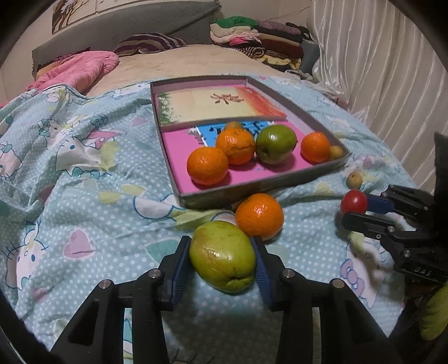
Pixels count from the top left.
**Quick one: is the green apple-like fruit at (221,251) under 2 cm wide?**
No.

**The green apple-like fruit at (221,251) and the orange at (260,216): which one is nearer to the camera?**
green apple-like fruit

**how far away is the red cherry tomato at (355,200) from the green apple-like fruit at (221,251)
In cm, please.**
12.6

